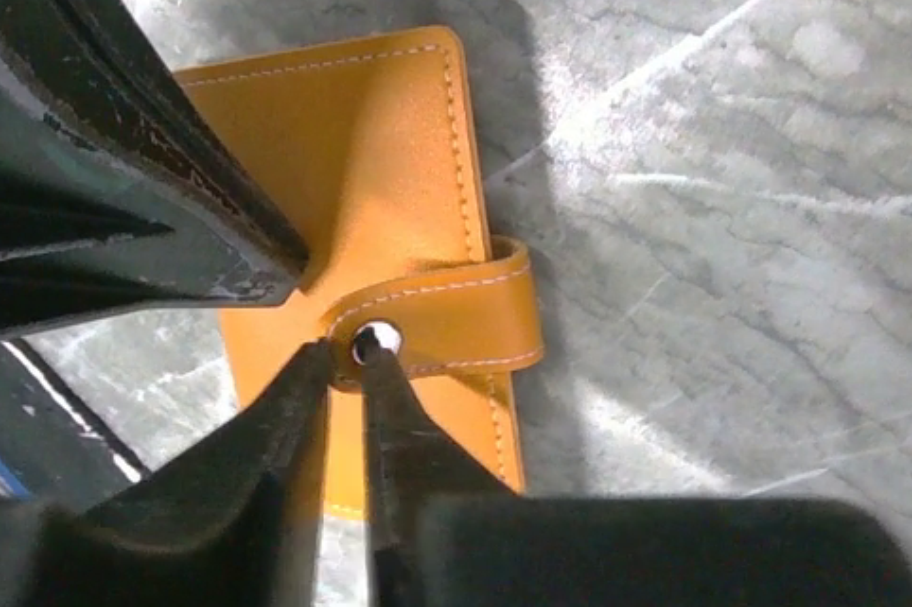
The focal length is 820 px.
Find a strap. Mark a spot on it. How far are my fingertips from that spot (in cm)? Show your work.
Where the fingertips would meet: at (344, 362), depth ≈ 14.9 cm
Strap: at (464, 311), depth ≈ 15.0 cm
Forward = object depth − fingertip depth = 15.0 − 14.9 = 0.1 cm
Right of the fingertips ≈ 2.2 cm
Down from the fingertips ≈ -0.9 cm
Distance = √(forward² + right² + down²) = √(0.1² + 2.2² + (-0.9)²) = 2.4 cm
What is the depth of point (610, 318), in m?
0.16
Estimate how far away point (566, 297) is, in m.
0.16
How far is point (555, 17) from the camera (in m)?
0.14
